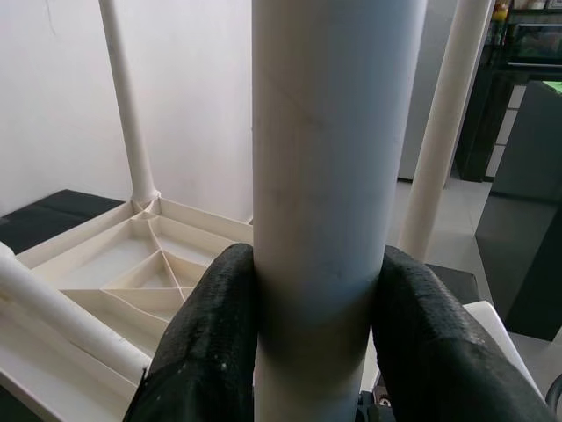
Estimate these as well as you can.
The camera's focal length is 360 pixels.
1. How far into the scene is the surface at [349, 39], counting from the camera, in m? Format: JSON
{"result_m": 0.06}
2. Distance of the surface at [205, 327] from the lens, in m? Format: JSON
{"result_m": 0.06}
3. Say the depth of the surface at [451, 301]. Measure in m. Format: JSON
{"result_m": 0.07}
